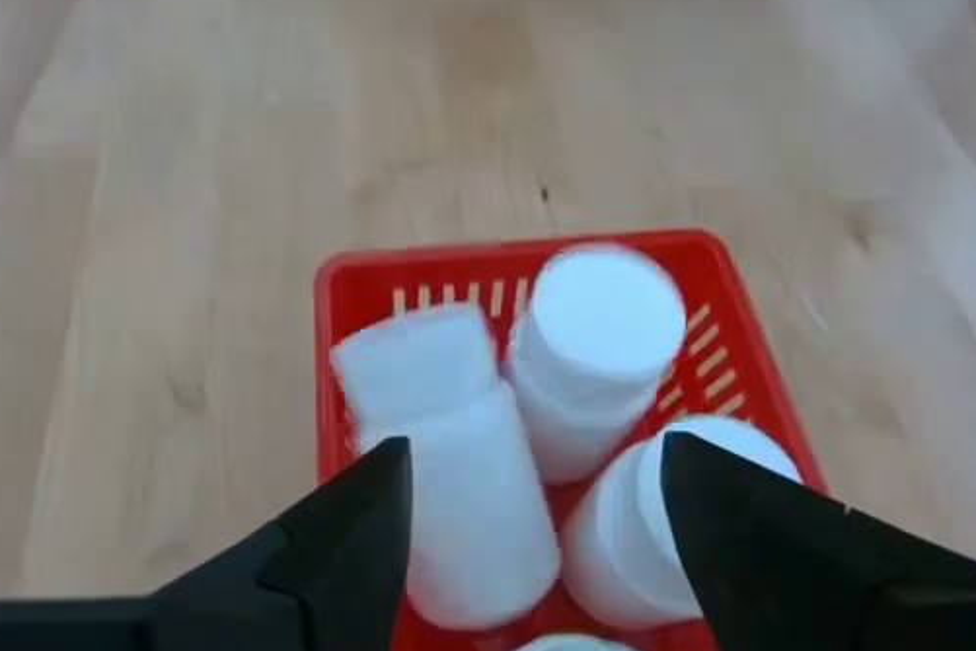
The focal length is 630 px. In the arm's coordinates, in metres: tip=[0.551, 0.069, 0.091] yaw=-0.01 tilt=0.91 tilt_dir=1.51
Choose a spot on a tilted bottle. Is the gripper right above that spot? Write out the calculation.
Tilted bottle: pixel (452, 470)
Spot straight below the gripper: (517, 496)
Offset right in the picture ≈ -0.013 m
Offset up in the picture ≈ 0.003 m
Picture right, in the arm's axes = (cos(yaw), sin(yaw)) = (cos(-0.01), sin(-0.01)) = (1.000, -0.010)
Picture up, in the arm's axes = (-sin(yaw), cos(yaw)) = (0.010, 1.000)
Move = offset right × picture right + offset up × picture up = -0.013 × (1.000, -0.010) + 0.003 × (0.010, 1.000) = (-0.013, 0.003) m
Goal = tip + move = (0.551, 0.069) + (-0.013, 0.003) = (0.538, 0.072) m
Distance to move = √((-0.013)² + 0.003²) = 0.013 m
Lined up (within 0.02 m)? 0.013 < 0.02, so yes
